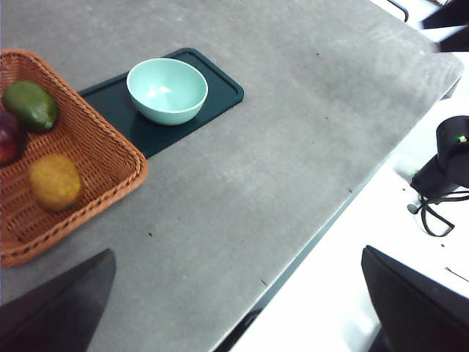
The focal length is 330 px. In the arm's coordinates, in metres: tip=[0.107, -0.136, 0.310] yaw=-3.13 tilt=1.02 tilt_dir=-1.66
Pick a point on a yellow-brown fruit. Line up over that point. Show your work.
Yellow-brown fruit: at (55, 181)
Spot straight below the gripper: below the picture
Offset right in the picture ~ -0.180 m
Offset up in the picture ~ 0.180 m
Picture right, in the arm's axes = (cos(yaw), sin(yaw)) = (cos(-3.13), sin(-3.13)) = (-1.000, -0.012)
Picture up, in the arm's axes = (-sin(yaw), cos(yaw)) = (0.012, -1.000)
Move = offset right * picture right + offset up * picture up = -0.180 * (-1.000, -0.012) + 0.180 * (0.012, -1.000) = (0.182, -0.178) m
Target = tip + move = (0.107, -0.136) + (0.182, -0.178) = (0.289, -0.314) m
Distance to move = sqrt(0.182**2 + (-0.178)**2) = 0.255 m
Lined up before moving (within 0.02 m)? 0.255 >= 0.02, so no
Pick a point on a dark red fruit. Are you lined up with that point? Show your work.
Dark red fruit: at (9, 138)
Spot straight below the gripper: below the picture
Offset right in the picture ~ -0.248 m
Offset up in the picture ~ 0.232 m
Picture right, in the arm's axes = (cos(yaw), sin(yaw)) = (cos(-3.13), sin(-3.13)) = (-1.000, -0.012)
Picture up, in the arm's axes = (-sin(yaw), cos(yaw)) = (0.012, -1.000)
Move = offset right * picture right + offset up * picture up = -0.248 * (-1.000, -0.012) + 0.232 * (0.012, -1.000) = (0.251, -0.229) m
Target = tip + move = (0.107, -0.136) + (0.251, -0.229) = (0.358, -0.365) m
Distance to move = sqrt(0.251**2 + (-0.229)**2) = 0.340 m
Lined up (within 0.02 m)? 0.340 >= 0.02, so no
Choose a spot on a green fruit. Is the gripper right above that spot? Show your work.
Green fruit: at (31, 105)
Spot straight below the gripper: below the picture
Offset right in the picture ~ -0.240 m
Offset up in the picture ~ 0.288 m
Picture right, in the arm's axes = (cos(yaw), sin(yaw)) = (cos(-3.13), sin(-3.13)) = (-1.000, -0.012)
Picture up, in the arm's axes = (-sin(yaw), cos(yaw)) = (0.012, -1.000)
Move = offset right * picture right + offset up * picture up = -0.240 * (-1.000, -0.012) + 0.288 * (0.012, -1.000) = (0.243, -0.285) m
Target = tip + move = (0.107, -0.136) + (0.243, -0.285) = (0.350, -0.421) m
Distance to move = sqrt(0.243**2 + (-0.285)**2) = 0.375 m
Lined up (within 0.02 m)? 0.375 >= 0.02, so no
